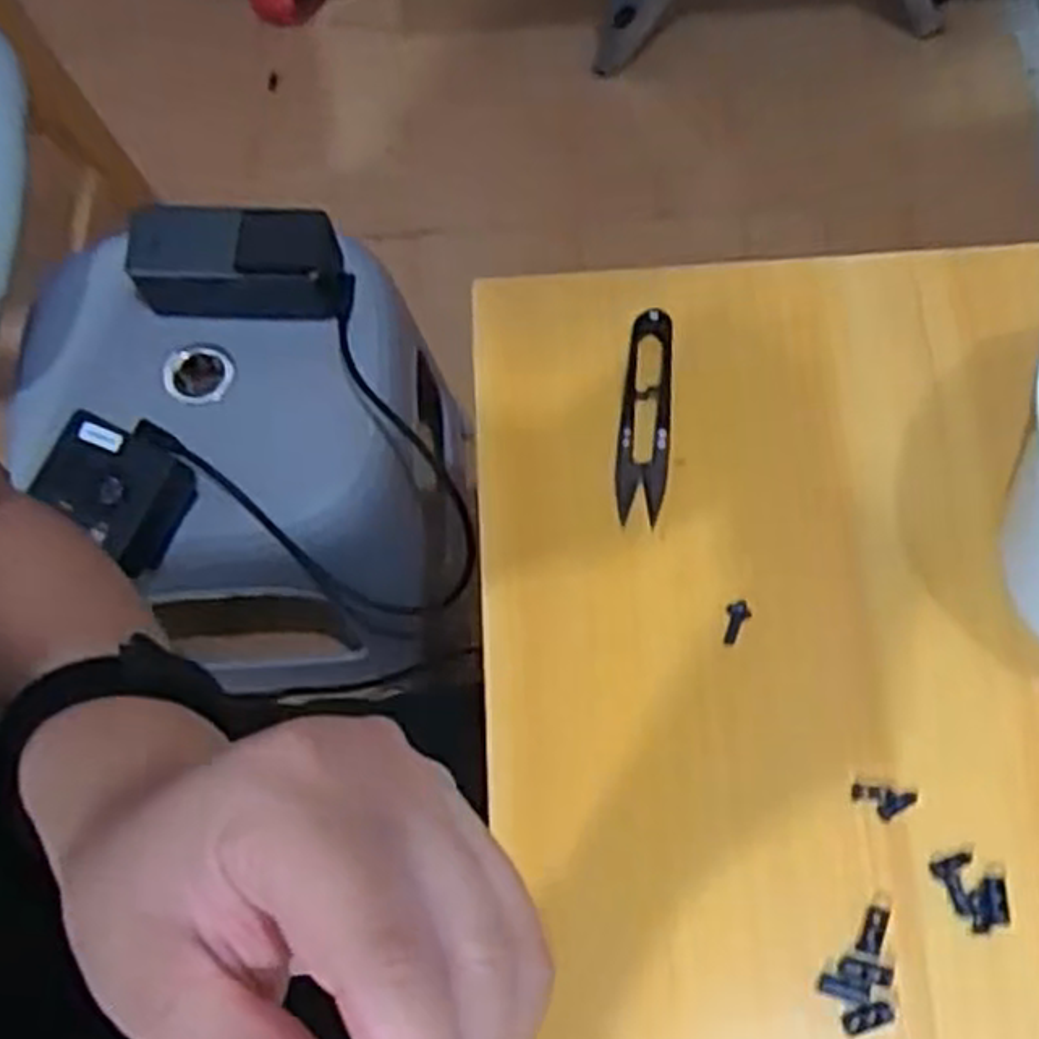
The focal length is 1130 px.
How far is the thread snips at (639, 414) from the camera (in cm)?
50.3
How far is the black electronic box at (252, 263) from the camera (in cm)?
74.7
